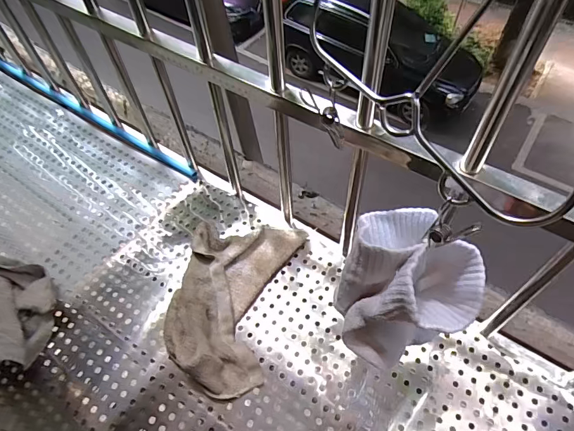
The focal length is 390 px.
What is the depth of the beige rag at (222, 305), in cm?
59.7
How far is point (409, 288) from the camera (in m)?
0.255
